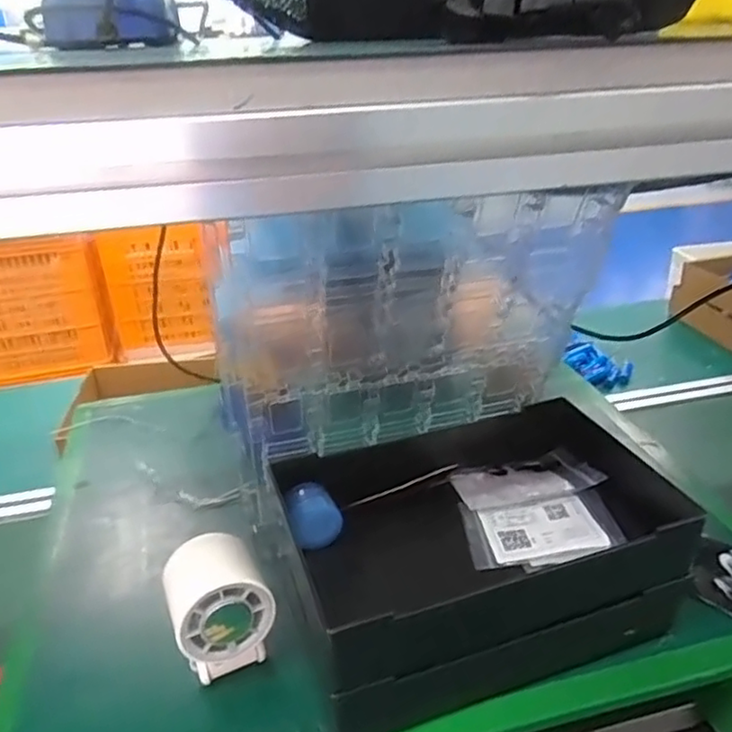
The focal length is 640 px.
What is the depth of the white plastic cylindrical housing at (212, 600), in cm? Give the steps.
Edge pixels: (191, 538), (245, 666)
Real size ≈ 9.4 cm
Size in pixels = √((245 - 191)² + (666 - 538)²) = 139 px
Depth = focal length · real size / size in pixels = 640 · 9.4 / 139 = 43.3 cm
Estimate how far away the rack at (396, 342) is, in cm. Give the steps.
Edge pixels: (214, 304), (601, 263)
Real size ≈ 27.5 cm
Size in pixels = √((601 - 214)² + (304 - 263)²) = 389 px
Depth = focal length · real size / size in pixels = 640 · 27.5 / 389 = 45.2 cm
